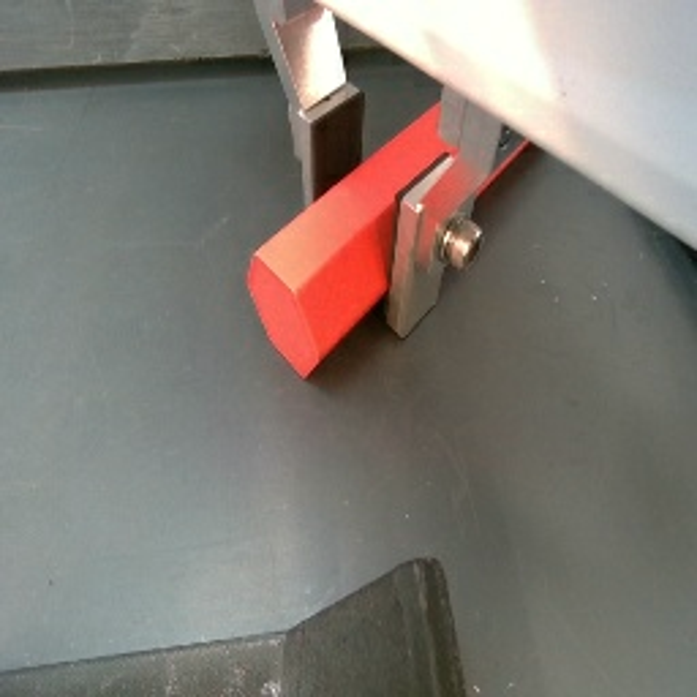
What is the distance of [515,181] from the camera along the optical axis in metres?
0.18

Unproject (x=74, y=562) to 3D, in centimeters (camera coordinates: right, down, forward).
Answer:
(-6.8, 4.0, 10.8)

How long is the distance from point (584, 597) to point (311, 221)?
0.334 feet

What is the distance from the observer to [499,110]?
2.89 inches

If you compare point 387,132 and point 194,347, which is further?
point 387,132

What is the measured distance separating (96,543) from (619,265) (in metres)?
0.18

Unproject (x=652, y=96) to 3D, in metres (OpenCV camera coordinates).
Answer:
(0.041, -0.025, 0.055)

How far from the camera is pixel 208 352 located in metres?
0.14

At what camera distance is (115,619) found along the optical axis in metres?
0.10

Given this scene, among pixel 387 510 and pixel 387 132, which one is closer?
pixel 387 510

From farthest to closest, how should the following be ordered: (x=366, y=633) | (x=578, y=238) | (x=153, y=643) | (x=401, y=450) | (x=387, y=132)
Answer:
(x=387, y=132), (x=578, y=238), (x=401, y=450), (x=153, y=643), (x=366, y=633)

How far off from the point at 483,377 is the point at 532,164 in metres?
0.09

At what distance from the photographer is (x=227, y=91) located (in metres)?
0.22

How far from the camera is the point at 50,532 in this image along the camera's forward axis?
0.11 m

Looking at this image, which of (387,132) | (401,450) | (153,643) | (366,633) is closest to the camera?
(366,633)

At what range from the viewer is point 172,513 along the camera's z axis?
113 mm

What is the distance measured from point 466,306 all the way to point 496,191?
0.05 m

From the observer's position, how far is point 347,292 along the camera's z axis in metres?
0.12

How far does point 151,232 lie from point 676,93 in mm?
163

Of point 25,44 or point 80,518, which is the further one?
point 25,44

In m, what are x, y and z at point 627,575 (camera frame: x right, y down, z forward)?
(0.071, 0.042, 0.104)

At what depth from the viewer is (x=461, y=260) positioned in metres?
0.12

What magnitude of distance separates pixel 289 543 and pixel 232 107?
6.54 inches
